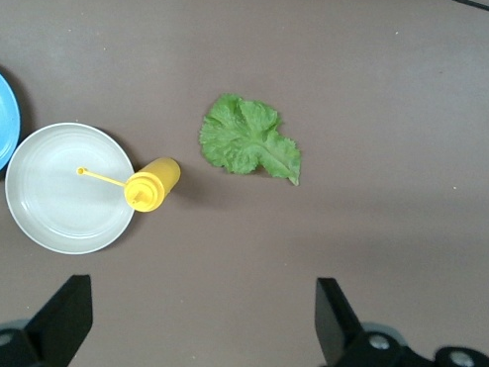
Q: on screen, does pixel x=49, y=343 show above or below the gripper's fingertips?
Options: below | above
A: below
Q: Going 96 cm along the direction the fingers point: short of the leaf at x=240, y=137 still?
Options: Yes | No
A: No
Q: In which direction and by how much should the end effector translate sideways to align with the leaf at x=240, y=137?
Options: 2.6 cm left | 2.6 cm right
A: 2.6 cm right
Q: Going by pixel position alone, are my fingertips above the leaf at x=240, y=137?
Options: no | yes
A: no
